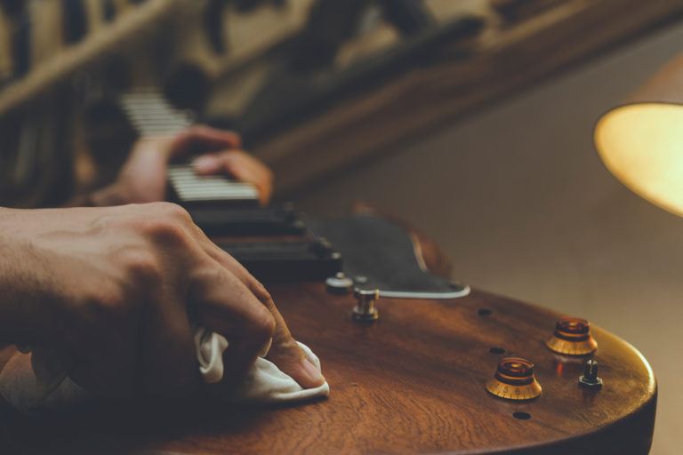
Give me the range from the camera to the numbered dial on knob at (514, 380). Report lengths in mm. 555 mm
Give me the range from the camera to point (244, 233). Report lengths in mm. 752 mm
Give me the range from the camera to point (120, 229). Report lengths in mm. 522 mm
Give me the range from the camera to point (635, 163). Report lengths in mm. 710 mm
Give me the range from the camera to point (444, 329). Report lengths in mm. 634 mm
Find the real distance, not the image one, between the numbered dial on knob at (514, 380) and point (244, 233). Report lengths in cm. 25.6 cm
